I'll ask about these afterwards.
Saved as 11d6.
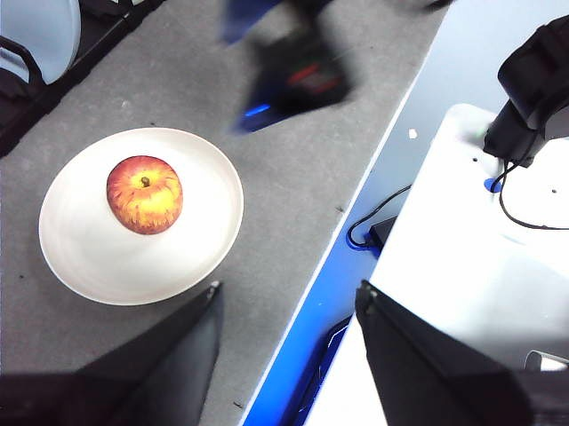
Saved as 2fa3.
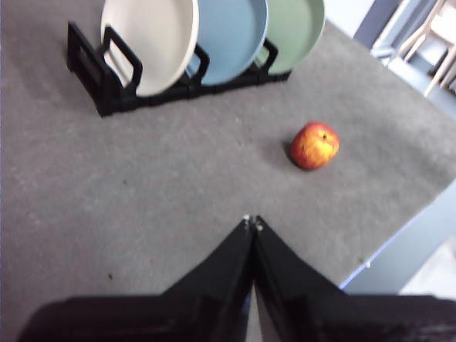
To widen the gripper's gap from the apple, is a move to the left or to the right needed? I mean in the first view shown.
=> Right
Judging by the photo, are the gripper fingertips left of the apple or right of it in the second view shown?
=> Left
